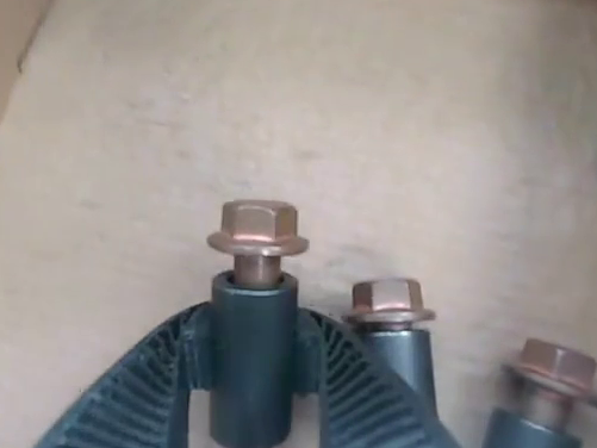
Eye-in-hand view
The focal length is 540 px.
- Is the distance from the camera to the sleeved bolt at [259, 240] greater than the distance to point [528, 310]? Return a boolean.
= False
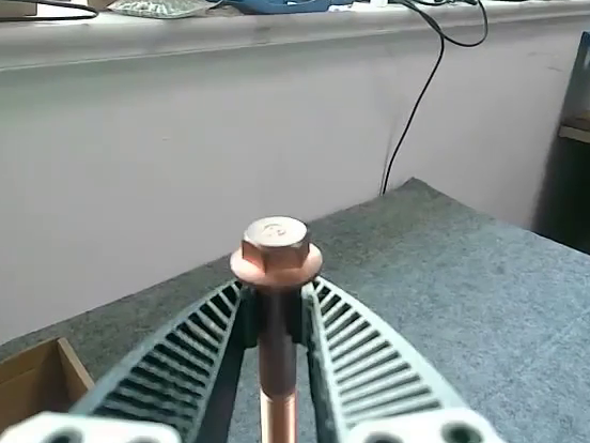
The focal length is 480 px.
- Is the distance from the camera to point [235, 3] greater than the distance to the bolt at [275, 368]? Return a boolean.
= True
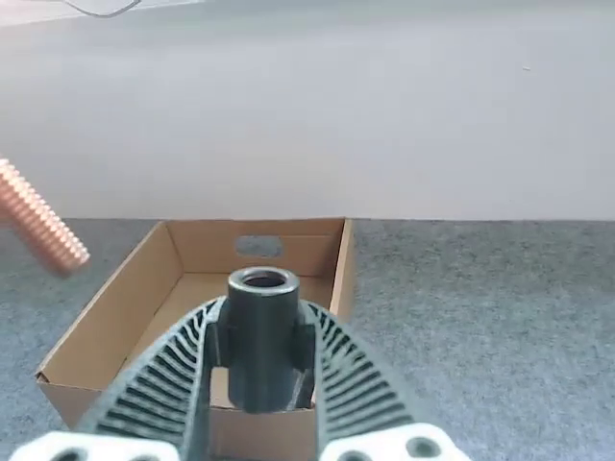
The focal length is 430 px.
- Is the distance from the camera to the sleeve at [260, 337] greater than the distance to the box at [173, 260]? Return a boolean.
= False
